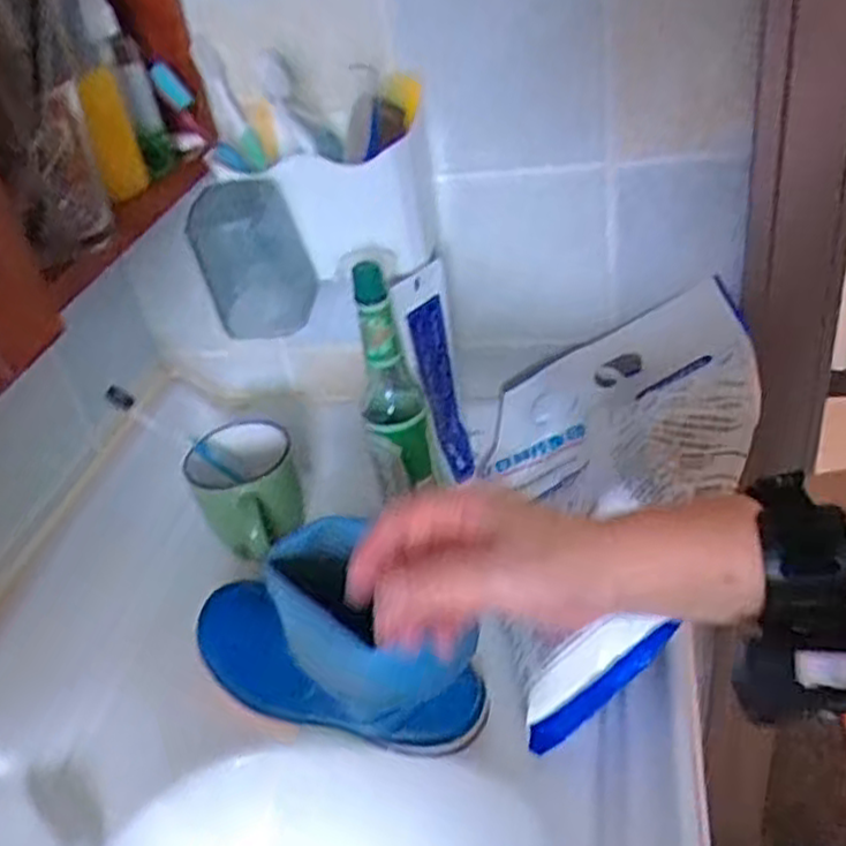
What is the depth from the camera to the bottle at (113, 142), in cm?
54.6
